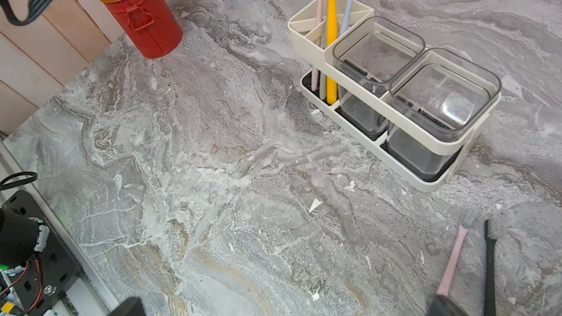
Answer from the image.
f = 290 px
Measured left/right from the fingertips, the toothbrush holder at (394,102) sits 4 inches to the right.
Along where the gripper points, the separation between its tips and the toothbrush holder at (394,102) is 9 inches.
